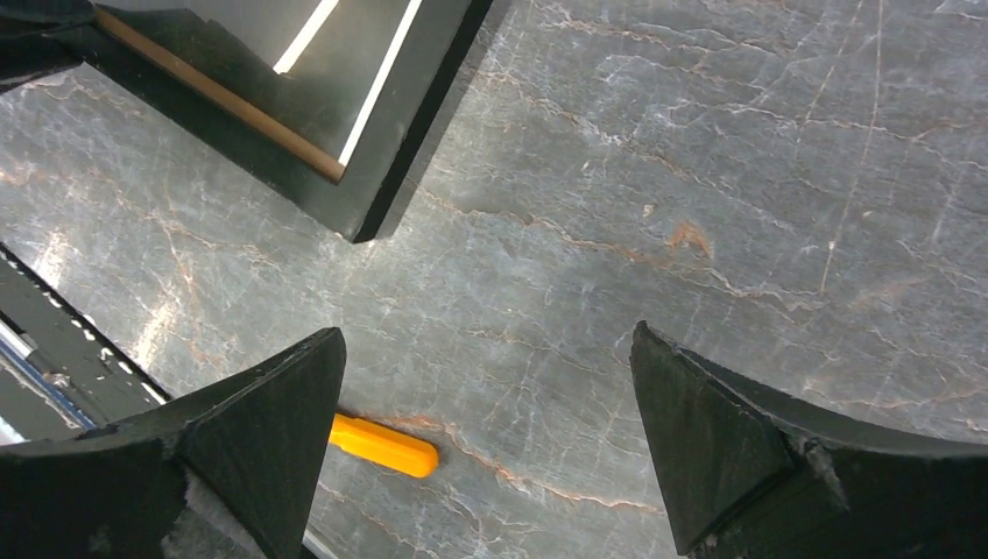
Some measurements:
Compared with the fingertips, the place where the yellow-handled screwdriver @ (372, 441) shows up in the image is lower.
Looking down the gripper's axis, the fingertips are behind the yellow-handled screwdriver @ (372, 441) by 2 cm.
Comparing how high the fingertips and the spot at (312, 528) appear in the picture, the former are higher.
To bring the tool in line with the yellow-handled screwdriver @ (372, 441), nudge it left.
